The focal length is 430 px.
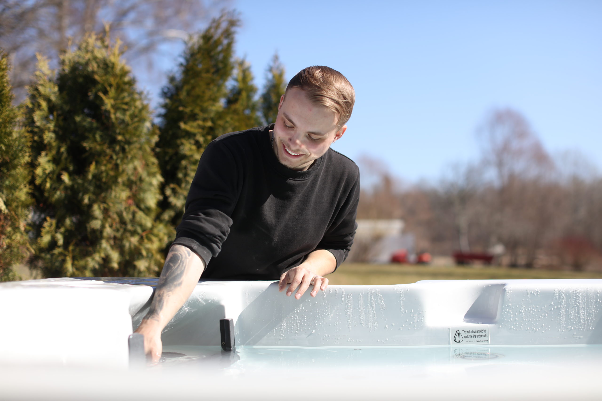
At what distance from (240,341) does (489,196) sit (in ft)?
71.8

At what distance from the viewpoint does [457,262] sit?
664 inches

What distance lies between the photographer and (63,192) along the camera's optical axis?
10.3ft

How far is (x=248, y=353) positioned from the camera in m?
1.67

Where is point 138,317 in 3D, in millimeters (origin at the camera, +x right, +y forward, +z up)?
(-561, 1497, -401)

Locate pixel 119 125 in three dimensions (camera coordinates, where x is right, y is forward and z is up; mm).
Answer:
(-1371, 3279, 566)

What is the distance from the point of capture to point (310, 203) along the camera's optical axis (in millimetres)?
1843

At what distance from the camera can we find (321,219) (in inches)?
75.1

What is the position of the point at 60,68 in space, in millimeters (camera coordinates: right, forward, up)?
(-1857, 3355, 1021)

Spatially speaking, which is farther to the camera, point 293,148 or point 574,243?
point 574,243

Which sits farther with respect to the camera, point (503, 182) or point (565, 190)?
point (503, 182)

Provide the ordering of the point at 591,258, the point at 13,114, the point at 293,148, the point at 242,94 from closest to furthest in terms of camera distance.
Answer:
the point at 293,148, the point at 13,114, the point at 242,94, the point at 591,258

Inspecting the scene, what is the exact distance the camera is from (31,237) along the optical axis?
10.4 ft

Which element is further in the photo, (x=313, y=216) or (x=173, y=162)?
(x=173, y=162)

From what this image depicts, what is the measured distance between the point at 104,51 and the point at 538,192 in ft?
64.6

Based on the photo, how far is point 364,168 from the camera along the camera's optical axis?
956 inches

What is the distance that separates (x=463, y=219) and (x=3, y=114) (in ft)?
71.3

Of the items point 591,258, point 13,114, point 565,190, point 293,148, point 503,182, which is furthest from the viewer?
point 503,182

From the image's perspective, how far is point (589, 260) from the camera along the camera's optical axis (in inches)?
555

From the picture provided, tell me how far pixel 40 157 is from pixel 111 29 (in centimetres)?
691

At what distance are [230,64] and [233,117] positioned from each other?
530 mm

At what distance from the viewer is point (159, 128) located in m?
3.83

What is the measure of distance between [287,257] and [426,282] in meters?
0.62
